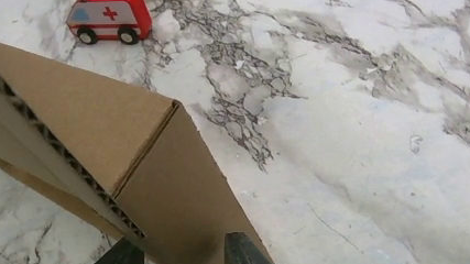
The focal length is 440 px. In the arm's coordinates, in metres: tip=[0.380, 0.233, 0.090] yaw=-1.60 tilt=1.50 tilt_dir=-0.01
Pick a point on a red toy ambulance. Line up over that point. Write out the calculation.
Red toy ambulance: pixel (108, 13)
Going straight down, the gripper lands at: (183, 238)
Gap right in the picture ≈ -0.075 m
Gap up in the picture ≈ 0.224 m
Picture right, in the arm's axes = (cos(yaw), sin(yaw)) = (cos(-1.60), sin(-1.60)) = (-0.029, -1.000)
Picture up, in the arm's axes = (-sin(yaw), cos(yaw)) = (1.000, -0.029)
Move = gap right * picture right + gap up * picture up = -0.075 * (-0.029, -1.000) + 0.224 * (1.000, -0.029) = (0.226, 0.069) m
Target = tip + move = (0.380, 0.233) + (0.226, 0.069) = (0.606, 0.302) m
Length of the move = sqrt(0.226^2 + 0.069^2) = 0.236 m
Lined up before the move (within 0.02 m)? 0.236 >= 0.02, so no
